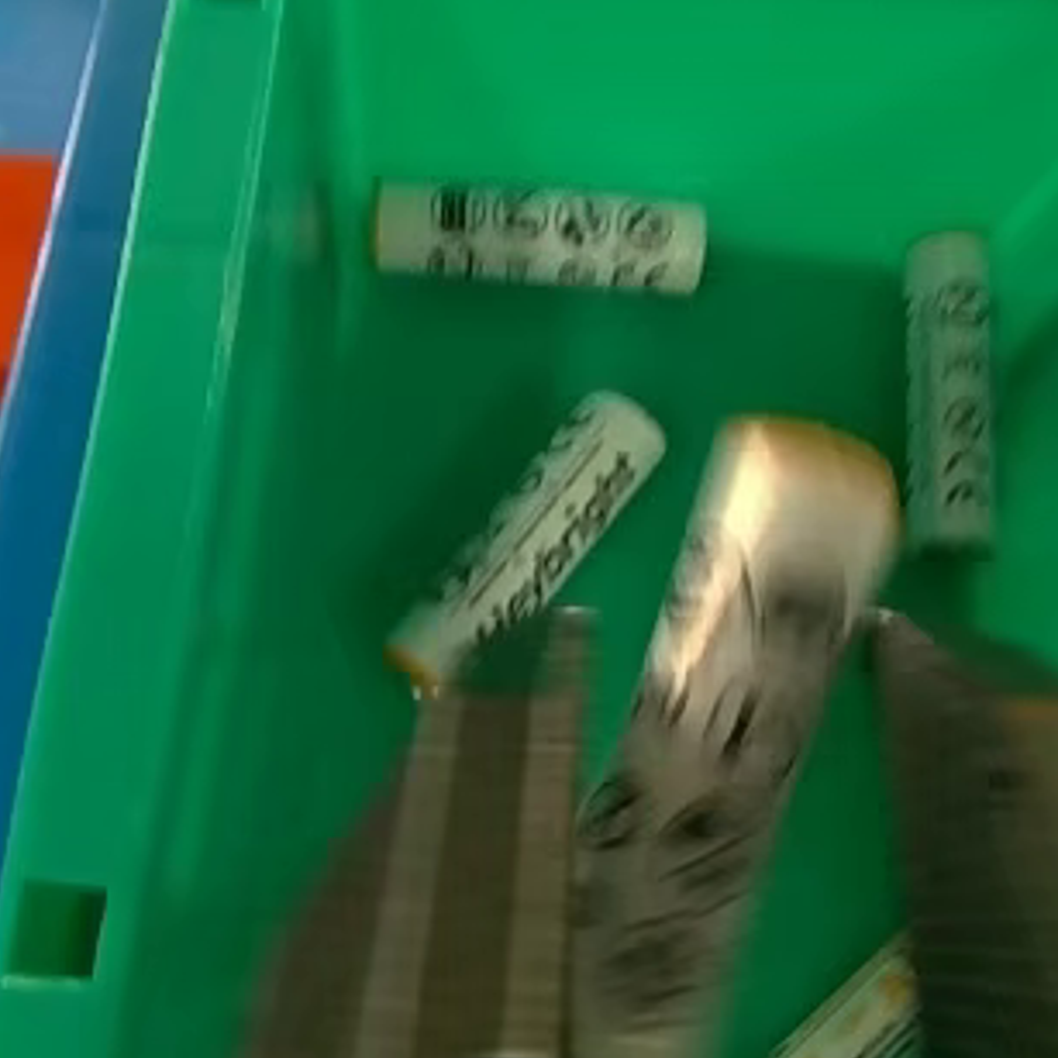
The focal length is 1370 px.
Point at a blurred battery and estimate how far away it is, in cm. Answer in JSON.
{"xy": [728, 766], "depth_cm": 10.4}
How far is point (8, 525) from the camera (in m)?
0.123
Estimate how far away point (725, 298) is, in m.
0.211
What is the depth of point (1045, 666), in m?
0.084
